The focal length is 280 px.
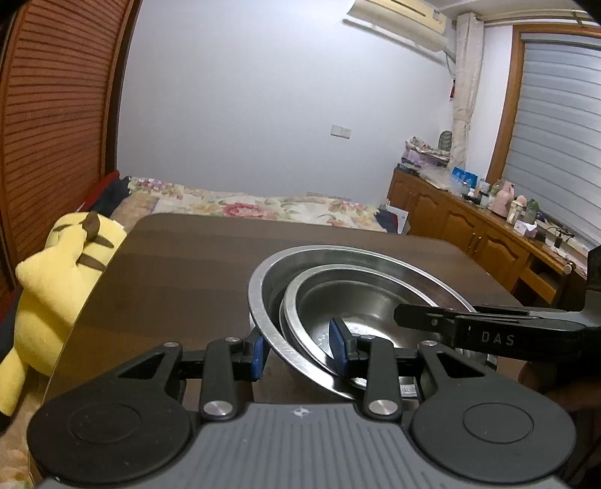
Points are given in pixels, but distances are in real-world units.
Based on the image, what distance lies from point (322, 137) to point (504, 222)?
152.5 cm

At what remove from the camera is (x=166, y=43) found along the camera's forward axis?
1437mm

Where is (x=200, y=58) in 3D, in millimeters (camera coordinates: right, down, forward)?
(-784, -1527, 1579)

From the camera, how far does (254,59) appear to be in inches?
66.54

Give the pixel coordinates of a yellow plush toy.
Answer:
(56, 270)

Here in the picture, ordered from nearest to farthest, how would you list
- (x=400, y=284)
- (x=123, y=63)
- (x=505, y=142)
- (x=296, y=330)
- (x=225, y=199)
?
1. (x=296, y=330)
2. (x=400, y=284)
3. (x=123, y=63)
4. (x=225, y=199)
5. (x=505, y=142)

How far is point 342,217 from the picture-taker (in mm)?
1467

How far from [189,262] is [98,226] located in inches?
12.61

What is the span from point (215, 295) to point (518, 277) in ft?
4.88

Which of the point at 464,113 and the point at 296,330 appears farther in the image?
the point at 464,113

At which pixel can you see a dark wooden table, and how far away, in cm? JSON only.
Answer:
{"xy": [188, 263], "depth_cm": 34.6}

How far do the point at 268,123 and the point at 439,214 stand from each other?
57.37 inches

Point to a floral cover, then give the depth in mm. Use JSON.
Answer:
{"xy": [263, 206], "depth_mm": 1391}

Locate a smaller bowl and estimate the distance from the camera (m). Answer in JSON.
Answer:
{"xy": [361, 305], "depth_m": 0.227}

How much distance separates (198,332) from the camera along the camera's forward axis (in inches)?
9.70

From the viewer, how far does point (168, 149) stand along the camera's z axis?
1.89m

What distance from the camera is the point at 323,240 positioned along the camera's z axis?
1.609 feet

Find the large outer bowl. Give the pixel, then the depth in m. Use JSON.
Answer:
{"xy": [263, 312], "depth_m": 0.142}

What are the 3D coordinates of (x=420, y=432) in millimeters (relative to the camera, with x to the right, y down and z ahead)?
(25, 38, 49)

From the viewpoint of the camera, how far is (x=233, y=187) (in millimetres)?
2176

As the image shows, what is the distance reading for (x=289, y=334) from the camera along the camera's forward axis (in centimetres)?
15.1

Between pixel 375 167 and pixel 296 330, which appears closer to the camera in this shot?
pixel 296 330
